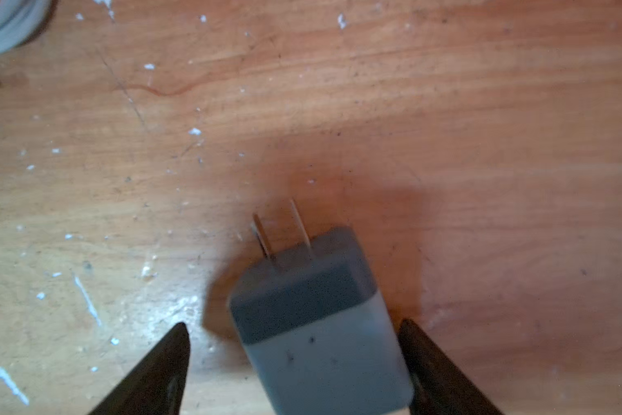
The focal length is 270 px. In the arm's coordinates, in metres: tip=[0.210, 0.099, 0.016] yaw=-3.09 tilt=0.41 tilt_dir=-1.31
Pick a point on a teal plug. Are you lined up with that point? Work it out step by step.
Teal plug: at (315, 348)
Spot straight below the gripper: (297, 336)
Offset right in the image ~ 0.007 m
Offset up in the image ~ 0.011 m (as if seen from straight overhead; perspective puts the point's pixel below the landing spot)
Image right, in the arm's axes = (cos(yaw), sin(yaw)) = (cos(-3.09), sin(-3.09)) = (-0.999, -0.052)
Image up, in the arm's axes = (-sin(yaw), cos(yaw)) = (0.052, -0.999)
Move = offset right * image right + offset up * image up = 0.007 * (-0.999, -0.052) + 0.011 * (0.052, -0.999) = (-0.006, -0.011) m
New position = tip + move = (0.210, 0.099) + (-0.006, -0.011) = (0.204, 0.088) m
Distance to move = sqrt((-0.006)**2 + (-0.011)**2) = 0.013 m
Lined up (within 0.02 m)? 0.013 < 0.02, so yes
